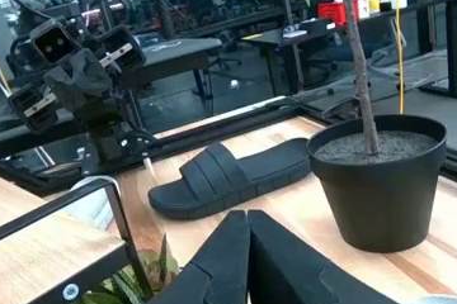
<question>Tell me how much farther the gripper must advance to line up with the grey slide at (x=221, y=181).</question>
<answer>39.2 centimeters.</answer>
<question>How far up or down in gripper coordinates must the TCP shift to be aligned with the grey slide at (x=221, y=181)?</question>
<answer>Down by 16.2 centimeters.</answer>
